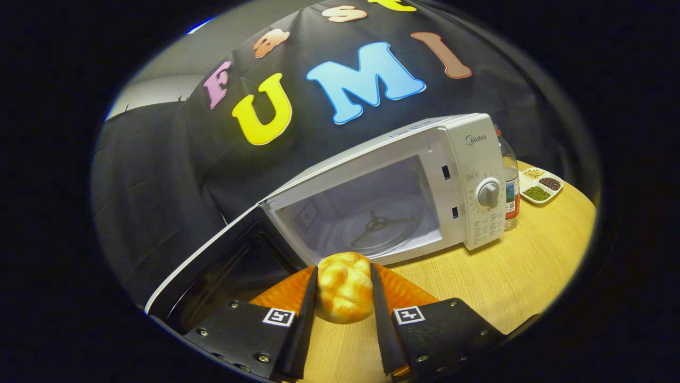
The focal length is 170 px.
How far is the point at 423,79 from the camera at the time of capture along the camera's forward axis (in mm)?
391

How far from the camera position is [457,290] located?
0.594 feet

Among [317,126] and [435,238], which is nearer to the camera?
[435,238]

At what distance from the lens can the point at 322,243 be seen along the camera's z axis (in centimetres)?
40.9

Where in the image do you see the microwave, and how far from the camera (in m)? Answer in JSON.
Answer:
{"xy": [468, 176], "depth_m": 0.173}

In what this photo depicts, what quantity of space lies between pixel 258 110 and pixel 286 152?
0.261m

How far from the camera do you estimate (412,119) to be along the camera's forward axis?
1.563ft

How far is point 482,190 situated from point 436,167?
7.3 centimetres

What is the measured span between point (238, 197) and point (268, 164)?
0.914 feet

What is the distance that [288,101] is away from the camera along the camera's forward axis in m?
0.540

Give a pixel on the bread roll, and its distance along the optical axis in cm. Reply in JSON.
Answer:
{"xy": [343, 288], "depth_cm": 10.6}

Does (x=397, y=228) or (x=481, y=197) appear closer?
(x=481, y=197)

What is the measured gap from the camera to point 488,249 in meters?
0.211

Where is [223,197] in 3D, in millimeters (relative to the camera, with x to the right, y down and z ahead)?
(-645, -5, 771)

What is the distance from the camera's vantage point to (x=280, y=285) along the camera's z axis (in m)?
0.097

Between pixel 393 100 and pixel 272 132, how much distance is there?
471 millimetres

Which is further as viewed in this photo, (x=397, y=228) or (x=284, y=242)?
(x=397, y=228)

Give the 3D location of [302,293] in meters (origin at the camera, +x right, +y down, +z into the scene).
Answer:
(-0.026, 0.068, 0.092)

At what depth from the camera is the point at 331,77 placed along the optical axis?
18.28 inches
